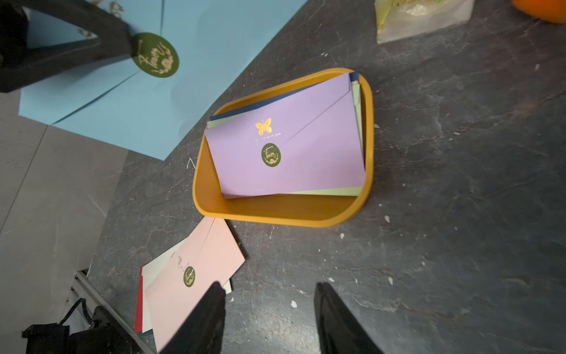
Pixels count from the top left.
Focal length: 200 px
1. If the camera's view of one object were obstructed by the other after lining them up, which would be doing the obstructing, the pink envelope @ (207, 260) or the light blue envelope @ (128, 108)?
the light blue envelope
2. Suppose a lens blur is added that grows stronger with distance from the camera. Which of the pink envelope @ (207, 260) or the light blue envelope @ (128, 108) would be more blurred?
the pink envelope
3. If the robot's rightward approach in the camera view was meant to end in line with the dark green seal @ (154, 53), which error did it make, overshot or stopped short?
overshot
